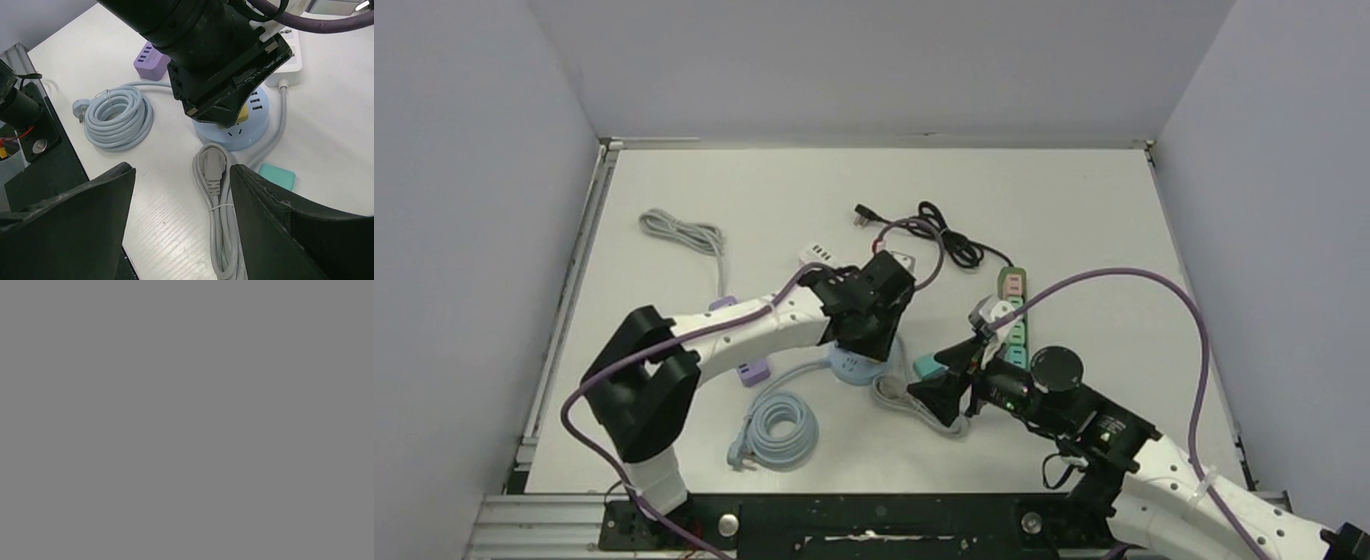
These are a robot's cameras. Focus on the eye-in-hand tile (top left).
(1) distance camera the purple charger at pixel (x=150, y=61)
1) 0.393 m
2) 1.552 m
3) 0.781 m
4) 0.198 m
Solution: 1
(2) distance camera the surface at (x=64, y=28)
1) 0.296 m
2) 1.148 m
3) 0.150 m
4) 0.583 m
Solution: 4
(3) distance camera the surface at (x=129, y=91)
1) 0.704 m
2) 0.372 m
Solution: 2
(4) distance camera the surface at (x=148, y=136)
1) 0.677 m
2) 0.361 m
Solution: 2
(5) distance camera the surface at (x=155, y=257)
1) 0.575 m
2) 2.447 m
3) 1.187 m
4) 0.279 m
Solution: 4
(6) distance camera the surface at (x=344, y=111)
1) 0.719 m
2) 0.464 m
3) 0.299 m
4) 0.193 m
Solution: 3
